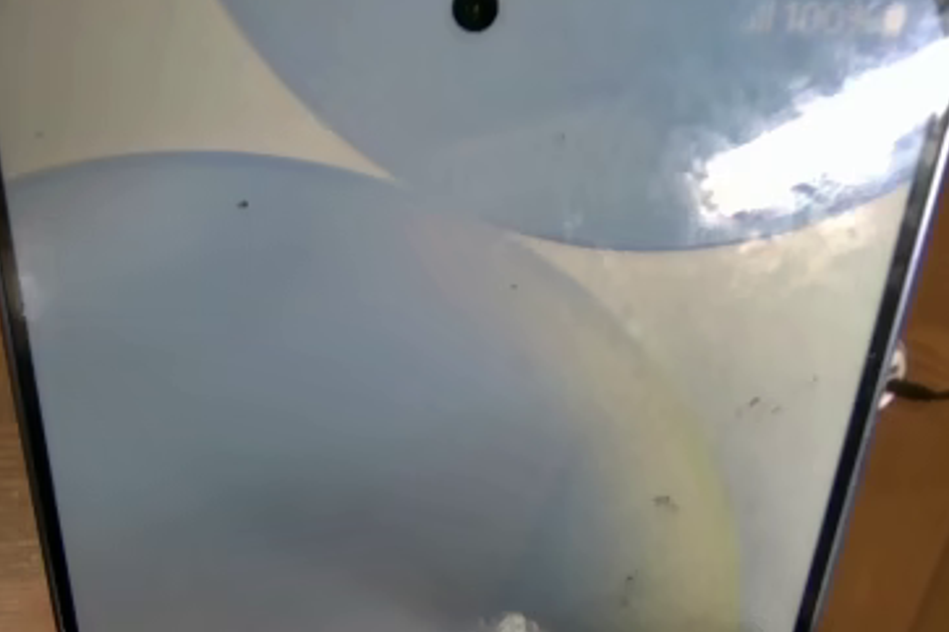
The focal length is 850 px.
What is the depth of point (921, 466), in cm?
73.2
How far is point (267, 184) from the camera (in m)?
0.066
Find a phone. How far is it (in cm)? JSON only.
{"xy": [456, 228], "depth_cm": 6.8}
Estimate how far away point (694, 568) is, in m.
0.080
